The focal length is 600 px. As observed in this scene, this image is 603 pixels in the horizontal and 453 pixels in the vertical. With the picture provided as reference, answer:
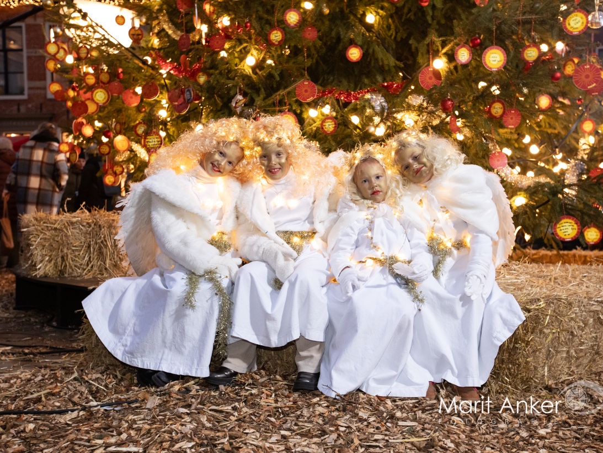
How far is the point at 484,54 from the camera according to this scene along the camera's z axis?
4377mm

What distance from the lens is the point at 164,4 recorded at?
18.7 feet

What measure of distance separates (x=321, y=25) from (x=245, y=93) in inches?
33.8

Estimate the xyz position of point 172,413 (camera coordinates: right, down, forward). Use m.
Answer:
(-0.66, 0.96, 3.11)

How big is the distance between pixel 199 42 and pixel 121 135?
119 centimetres

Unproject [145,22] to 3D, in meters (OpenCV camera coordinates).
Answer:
(-1.53, -2.00, 5.94)

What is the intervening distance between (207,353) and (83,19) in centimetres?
363

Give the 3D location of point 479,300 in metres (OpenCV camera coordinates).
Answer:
(1.02, 0.43, 3.43)

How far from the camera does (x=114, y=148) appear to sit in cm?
646

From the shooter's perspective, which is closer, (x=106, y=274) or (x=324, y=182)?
(x=324, y=182)

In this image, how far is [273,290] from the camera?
3596 millimetres

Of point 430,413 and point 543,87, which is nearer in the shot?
point 430,413

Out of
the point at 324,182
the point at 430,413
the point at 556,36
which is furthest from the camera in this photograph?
the point at 556,36

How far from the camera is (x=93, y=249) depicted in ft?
19.1

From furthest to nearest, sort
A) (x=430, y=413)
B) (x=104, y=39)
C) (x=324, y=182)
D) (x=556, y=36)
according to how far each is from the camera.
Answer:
(x=104, y=39) > (x=556, y=36) > (x=324, y=182) > (x=430, y=413)

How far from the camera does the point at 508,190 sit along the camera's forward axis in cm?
490

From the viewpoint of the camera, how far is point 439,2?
192 inches

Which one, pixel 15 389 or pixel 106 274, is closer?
pixel 15 389

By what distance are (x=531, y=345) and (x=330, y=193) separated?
62.6 inches

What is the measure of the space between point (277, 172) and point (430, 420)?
1.86 m

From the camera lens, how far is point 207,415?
3087 mm

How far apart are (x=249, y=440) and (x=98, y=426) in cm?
78

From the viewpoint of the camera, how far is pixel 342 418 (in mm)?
3083
